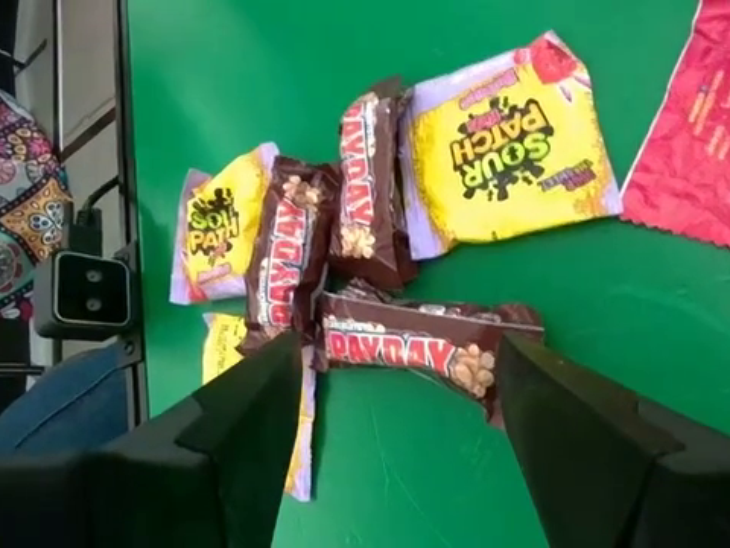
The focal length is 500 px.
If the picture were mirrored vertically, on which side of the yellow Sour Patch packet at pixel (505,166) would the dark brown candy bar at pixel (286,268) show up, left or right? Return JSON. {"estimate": "left"}
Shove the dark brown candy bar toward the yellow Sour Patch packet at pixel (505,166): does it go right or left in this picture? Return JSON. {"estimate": "right"}
